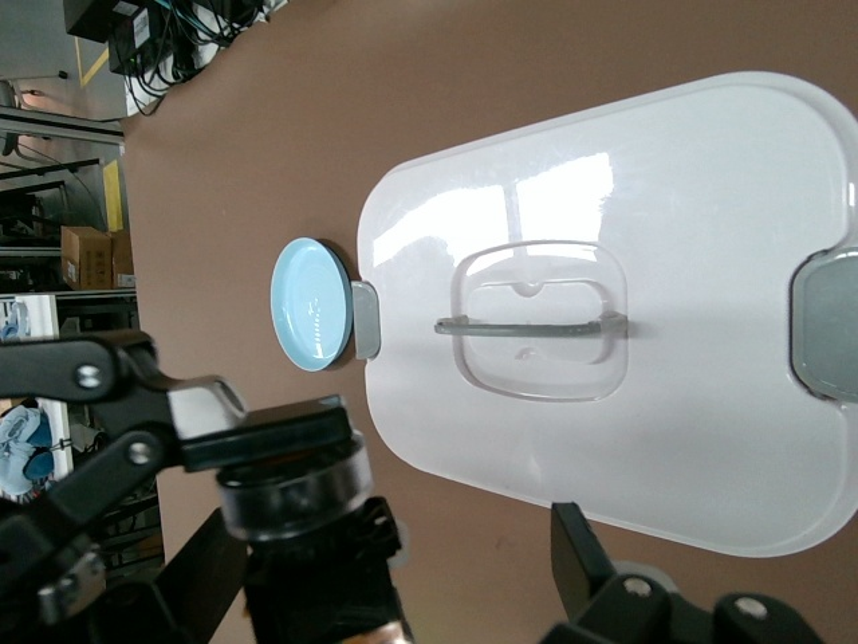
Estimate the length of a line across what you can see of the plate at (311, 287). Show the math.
Physical span ≈ 18.1 cm
Edge pixels: (311, 239), (311, 370)
Apparent span = 370 − 239 = 131 px
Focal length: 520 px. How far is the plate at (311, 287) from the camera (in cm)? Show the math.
Depth = focal length × physical span / apparent span = 520 × 18.1 / 131 = 71.8 cm
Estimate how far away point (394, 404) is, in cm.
41.1
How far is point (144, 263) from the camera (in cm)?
118.1
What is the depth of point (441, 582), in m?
0.611
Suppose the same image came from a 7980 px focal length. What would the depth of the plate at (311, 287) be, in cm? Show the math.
Depth = focal length × physical span / apparent span = 7980 × 18.1 / 131 = 1102.6 cm
